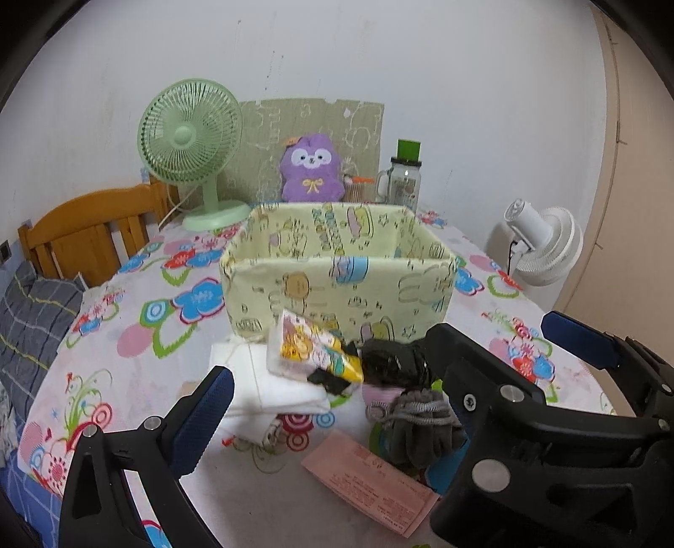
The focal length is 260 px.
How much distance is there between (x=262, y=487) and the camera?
0.136 m

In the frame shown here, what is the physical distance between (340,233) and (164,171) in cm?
37.1

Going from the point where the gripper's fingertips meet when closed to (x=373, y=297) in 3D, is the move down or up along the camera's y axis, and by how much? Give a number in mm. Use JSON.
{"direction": "up", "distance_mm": 32}

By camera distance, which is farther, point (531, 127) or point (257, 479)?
point (531, 127)

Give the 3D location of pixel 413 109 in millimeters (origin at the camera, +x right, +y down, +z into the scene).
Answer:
(197, -492, 542)

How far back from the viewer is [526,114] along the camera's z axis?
52.9 centimetres

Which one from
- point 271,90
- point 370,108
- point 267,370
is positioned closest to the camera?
point 267,370

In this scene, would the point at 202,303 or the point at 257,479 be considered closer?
the point at 257,479

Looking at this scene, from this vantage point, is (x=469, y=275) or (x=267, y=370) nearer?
(x=267, y=370)

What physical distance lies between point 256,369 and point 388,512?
13.8cm

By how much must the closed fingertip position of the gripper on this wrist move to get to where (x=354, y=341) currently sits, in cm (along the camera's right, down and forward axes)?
(1.4, 0.8, 10.4)

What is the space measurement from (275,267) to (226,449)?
0.470 feet

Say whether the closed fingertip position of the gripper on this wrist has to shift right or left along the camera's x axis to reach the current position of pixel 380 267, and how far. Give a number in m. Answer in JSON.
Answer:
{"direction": "right", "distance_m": 0.031}

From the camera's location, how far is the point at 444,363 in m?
0.083

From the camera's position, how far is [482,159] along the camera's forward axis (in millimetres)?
631

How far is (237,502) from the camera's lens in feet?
0.404

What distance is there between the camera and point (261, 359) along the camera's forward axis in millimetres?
191

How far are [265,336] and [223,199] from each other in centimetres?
56.5

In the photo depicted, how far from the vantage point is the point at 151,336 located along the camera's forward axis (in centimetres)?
23.9

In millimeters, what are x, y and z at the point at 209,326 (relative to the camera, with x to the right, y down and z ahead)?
(-144, 36, 261)

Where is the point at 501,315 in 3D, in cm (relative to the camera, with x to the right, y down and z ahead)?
(21.7, 2.9, 29.8)

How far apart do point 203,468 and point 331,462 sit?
9.6cm

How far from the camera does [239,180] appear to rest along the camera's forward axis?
605mm

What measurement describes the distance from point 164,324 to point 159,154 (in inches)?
13.04

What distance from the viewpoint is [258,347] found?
0.202 meters

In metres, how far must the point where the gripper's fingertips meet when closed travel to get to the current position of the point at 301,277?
0.079

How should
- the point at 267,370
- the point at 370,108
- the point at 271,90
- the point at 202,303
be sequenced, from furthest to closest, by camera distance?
1. the point at 370,108
2. the point at 271,90
3. the point at 202,303
4. the point at 267,370
